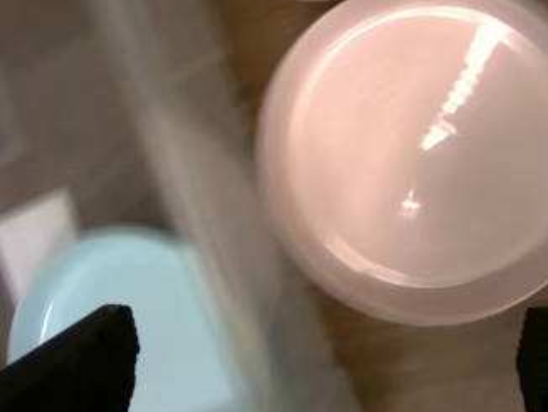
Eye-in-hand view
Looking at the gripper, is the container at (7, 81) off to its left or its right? Left
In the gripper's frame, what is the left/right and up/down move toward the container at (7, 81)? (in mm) Left: 226 millimetres and down: 53 millimetres
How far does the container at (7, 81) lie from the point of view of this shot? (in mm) 391 millimetres
